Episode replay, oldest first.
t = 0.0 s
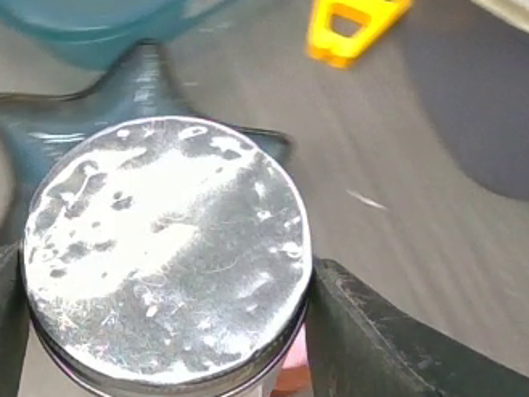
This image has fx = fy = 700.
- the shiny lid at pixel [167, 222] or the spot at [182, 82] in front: the shiny lid at pixel [167, 222]
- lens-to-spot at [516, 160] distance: 48 centimetres
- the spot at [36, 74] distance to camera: 53 centimetres
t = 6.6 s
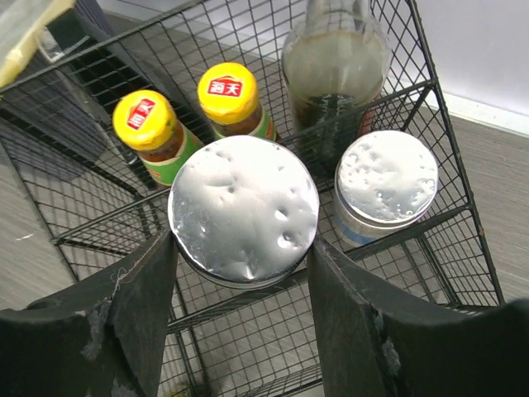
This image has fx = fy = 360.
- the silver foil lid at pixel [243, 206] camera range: 13 centimetres
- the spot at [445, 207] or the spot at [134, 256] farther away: the spot at [445, 207]
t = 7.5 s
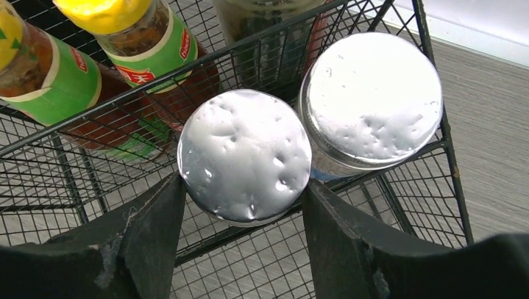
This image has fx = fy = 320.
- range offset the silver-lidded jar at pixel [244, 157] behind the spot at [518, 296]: 8 centimetres
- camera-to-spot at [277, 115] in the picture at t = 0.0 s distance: 53 centimetres
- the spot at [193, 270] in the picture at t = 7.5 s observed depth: 30 centimetres
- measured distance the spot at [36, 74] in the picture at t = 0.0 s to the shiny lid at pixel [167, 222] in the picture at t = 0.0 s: 44 centimetres
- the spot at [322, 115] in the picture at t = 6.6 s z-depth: 22 centimetres
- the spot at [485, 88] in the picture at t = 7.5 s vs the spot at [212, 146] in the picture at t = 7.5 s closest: the spot at [212, 146] in the picture at t = 7.5 s
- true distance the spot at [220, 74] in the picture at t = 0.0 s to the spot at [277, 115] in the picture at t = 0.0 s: 6 centimetres
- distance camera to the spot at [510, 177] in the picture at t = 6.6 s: 38 centimetres
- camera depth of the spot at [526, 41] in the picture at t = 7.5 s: 33 centimetres
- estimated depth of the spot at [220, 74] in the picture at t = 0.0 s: 55 centimetres
